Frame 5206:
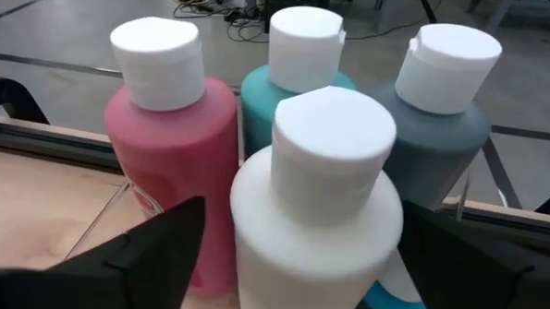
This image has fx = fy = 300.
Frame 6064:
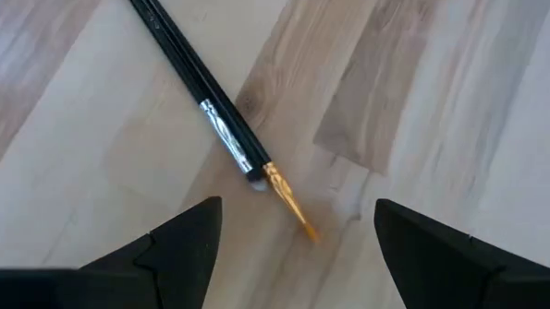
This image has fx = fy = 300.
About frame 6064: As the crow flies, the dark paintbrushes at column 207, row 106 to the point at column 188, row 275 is 91 millimetres.
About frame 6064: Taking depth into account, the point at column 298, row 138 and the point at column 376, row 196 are 48 millimetres apart.
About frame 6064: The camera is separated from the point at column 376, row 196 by 148 millimetres.
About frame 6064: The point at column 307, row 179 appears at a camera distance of 147 millimetres.
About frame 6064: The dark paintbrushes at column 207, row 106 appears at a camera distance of 147 millimetres.
